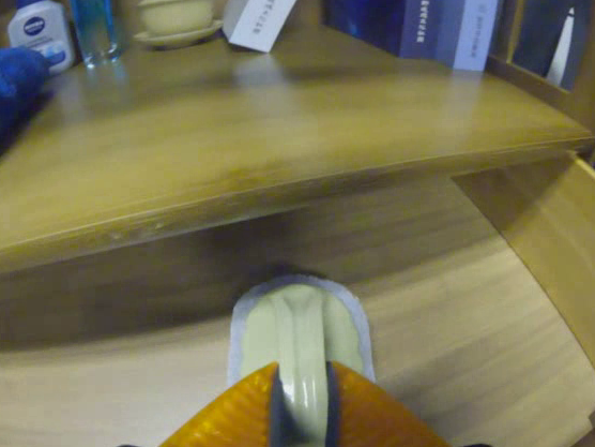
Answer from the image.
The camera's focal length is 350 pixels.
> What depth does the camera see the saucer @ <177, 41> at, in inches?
~10.2 in
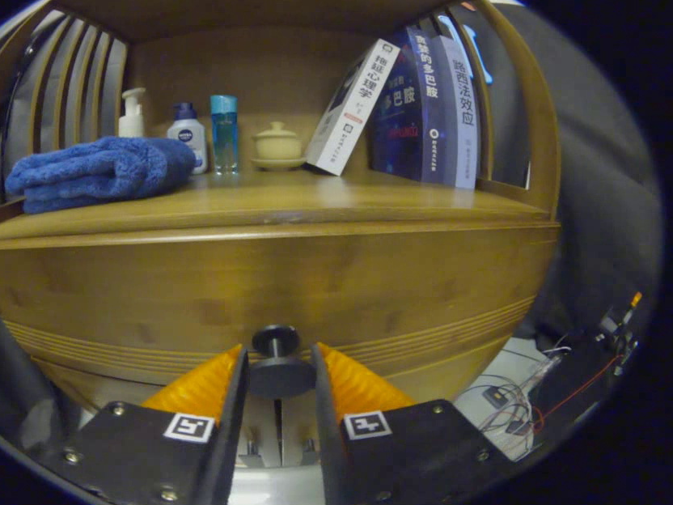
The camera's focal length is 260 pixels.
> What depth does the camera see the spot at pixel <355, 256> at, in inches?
~5.5 in
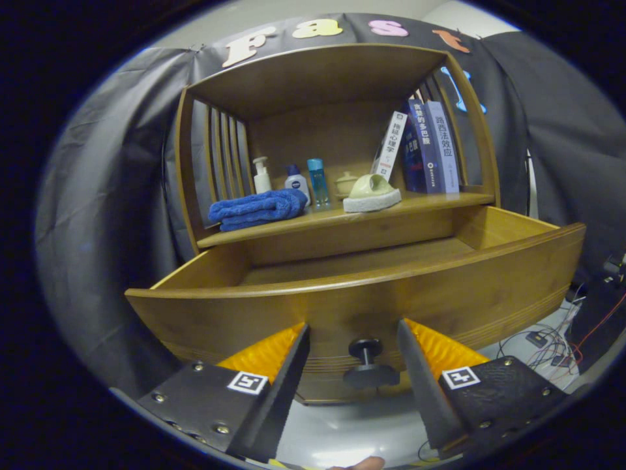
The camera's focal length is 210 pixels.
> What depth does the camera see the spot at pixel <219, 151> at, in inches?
~17.7 in
